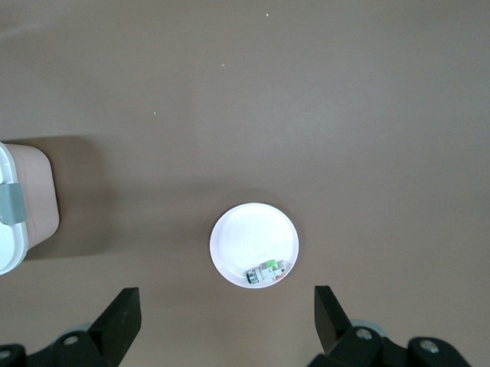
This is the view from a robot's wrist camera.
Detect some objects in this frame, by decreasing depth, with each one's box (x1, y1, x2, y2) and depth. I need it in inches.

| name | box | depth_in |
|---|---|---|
| white plate | [210, 203, 299, 288] | 24.6 |
| white plastic container | [0, 143, 59, 275] | 20.1 |

